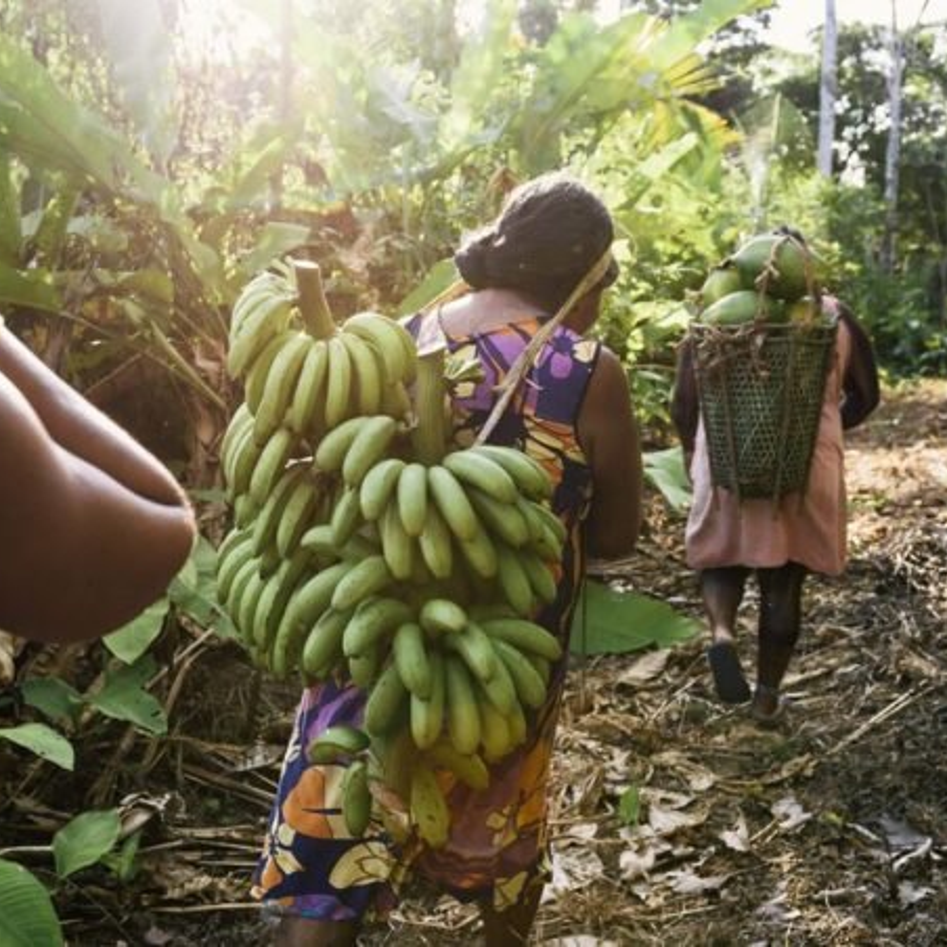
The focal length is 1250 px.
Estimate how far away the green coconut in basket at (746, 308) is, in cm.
354.1
